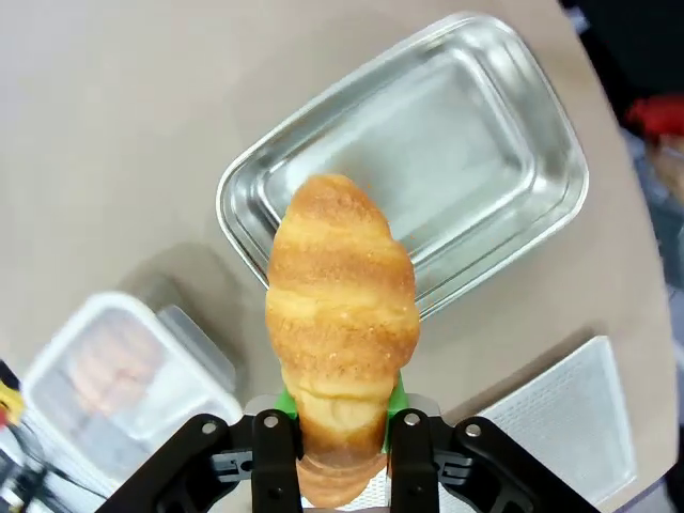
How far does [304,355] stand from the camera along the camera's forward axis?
0.339ft

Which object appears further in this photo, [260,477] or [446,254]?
[446,254]

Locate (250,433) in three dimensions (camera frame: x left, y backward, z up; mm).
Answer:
(26, -98, -47)

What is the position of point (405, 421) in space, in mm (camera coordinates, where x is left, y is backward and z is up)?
(-18, -103, -45)

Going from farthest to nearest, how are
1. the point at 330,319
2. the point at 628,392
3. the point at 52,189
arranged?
the point at 628,392 > the point at 52,189 > the point at 330,319

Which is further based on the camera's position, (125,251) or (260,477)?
(125,251)

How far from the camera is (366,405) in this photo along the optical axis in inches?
4.17

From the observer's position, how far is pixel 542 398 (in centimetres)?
30.0

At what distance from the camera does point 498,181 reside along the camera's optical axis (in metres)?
0.233

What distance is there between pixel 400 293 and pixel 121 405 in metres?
0.272

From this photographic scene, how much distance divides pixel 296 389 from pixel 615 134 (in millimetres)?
277

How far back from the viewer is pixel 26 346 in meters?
0.287

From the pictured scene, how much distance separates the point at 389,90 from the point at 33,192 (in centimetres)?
28.2

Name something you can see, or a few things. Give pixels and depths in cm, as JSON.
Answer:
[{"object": "bread", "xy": [342, 310], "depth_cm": 10.4}, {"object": "container", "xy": [119, 385], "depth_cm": 25.3}]

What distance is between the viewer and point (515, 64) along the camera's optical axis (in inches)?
6.76

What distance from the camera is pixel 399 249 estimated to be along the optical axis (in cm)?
11.5

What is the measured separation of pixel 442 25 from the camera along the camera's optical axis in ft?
0.518

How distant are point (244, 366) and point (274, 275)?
0.654 ft
